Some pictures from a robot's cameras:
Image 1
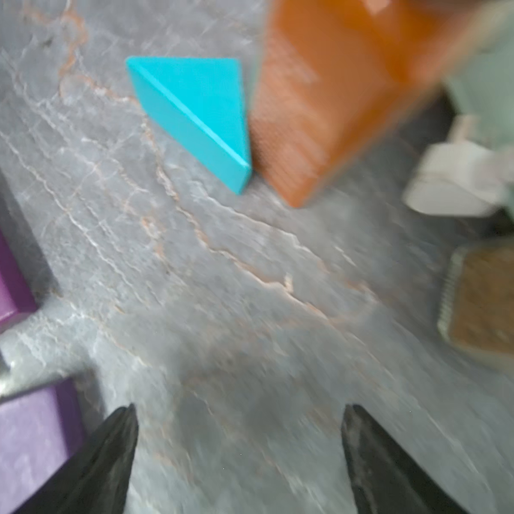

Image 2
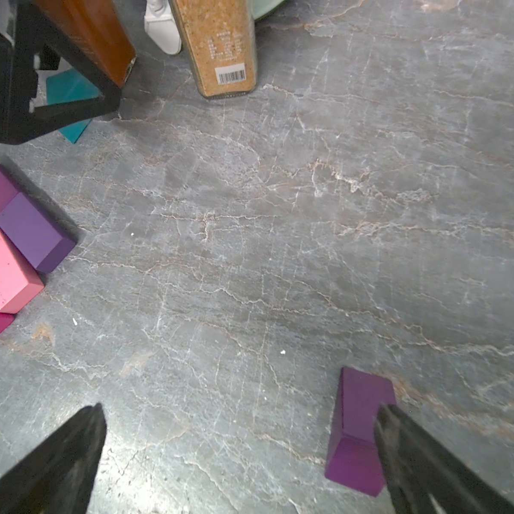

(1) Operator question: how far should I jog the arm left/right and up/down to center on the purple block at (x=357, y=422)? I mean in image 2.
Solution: Needs 59 millimetres right and 49 millimetres down to point at the purple block at (x=357, y=422).
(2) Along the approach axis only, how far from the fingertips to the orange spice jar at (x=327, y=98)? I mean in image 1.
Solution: Looks like 17 millimetres.
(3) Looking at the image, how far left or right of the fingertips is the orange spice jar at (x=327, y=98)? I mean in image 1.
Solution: Something like 21 millimetres right.
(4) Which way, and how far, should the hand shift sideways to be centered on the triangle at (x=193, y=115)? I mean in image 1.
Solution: Approximately 18 millimetres left.
